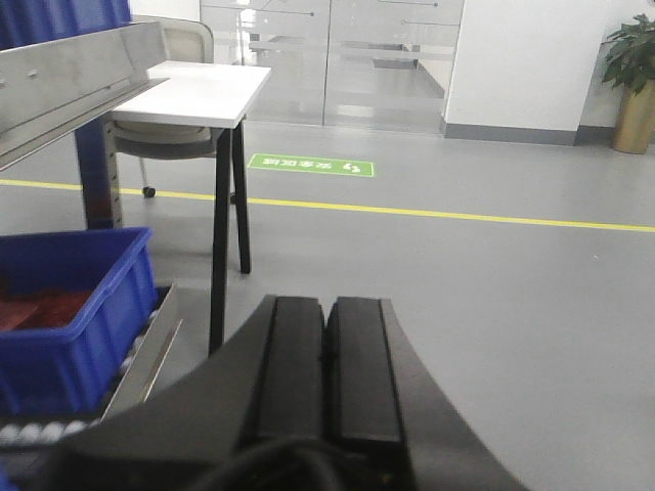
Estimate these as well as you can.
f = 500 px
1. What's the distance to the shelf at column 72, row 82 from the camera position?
76.6 centimetres.
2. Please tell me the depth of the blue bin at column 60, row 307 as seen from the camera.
107.7 centimetres.
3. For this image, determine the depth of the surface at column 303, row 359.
9.6 centimetres.
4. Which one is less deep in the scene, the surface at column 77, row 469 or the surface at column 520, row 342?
The surface at column 77, row 469.
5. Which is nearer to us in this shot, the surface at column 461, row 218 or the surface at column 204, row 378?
The surface at column 204, row 378.
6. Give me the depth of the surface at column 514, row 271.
206.8 centimetres.
